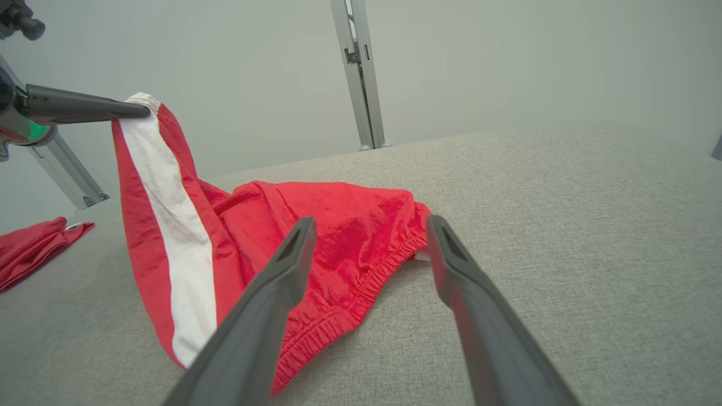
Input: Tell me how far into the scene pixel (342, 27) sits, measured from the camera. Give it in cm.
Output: 68.3 cm
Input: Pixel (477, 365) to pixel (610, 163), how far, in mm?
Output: 379 mm
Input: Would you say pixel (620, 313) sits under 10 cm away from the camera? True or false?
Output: False
